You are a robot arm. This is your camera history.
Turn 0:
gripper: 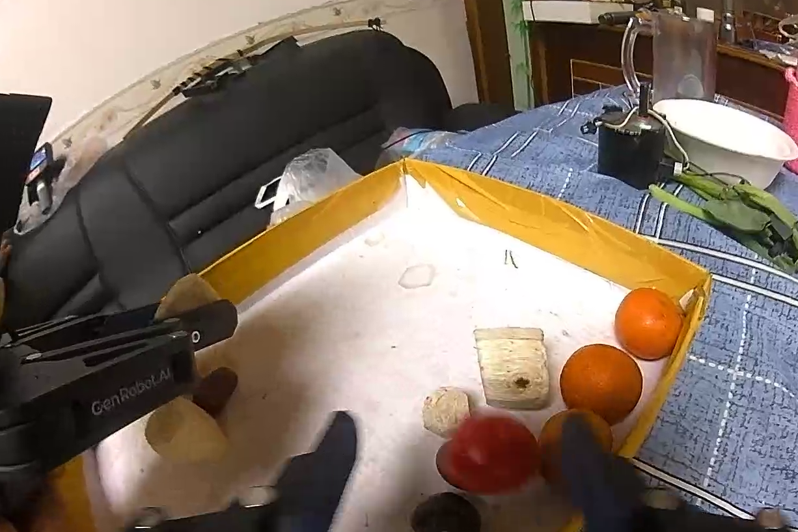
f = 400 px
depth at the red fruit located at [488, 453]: 14.4 cm
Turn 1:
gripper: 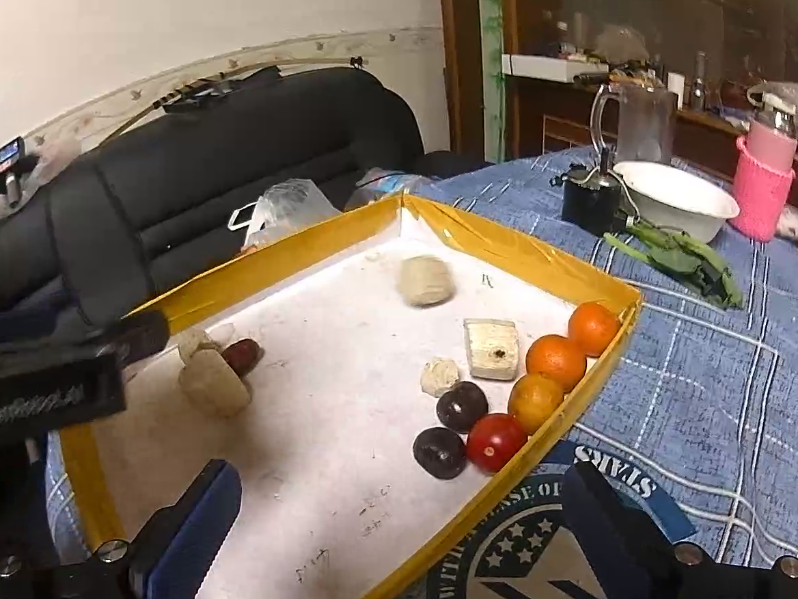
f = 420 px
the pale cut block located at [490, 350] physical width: 3.0 cm
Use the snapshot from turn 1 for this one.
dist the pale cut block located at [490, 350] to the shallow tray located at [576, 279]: 10.3 cm
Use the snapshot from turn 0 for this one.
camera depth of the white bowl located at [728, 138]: 30.8 cm
